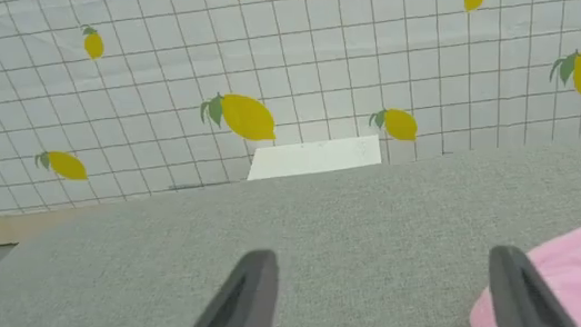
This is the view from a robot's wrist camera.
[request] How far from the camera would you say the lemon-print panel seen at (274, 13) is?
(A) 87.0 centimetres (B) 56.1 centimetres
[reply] (A) 87.0 centimetres
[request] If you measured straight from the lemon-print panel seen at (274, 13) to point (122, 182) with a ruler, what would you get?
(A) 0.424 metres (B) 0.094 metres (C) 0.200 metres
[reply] (A) 0.424 metres
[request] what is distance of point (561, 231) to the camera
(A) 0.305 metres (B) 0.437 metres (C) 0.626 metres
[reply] (A) 0.305 metres
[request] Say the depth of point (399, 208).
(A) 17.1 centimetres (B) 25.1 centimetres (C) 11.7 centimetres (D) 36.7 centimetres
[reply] (D) 36.7 centimetres
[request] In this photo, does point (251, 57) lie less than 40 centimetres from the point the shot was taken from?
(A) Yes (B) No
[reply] (B) No
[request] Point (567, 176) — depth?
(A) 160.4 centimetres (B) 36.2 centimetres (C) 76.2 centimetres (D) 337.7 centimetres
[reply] (B) 36.2 centimetres
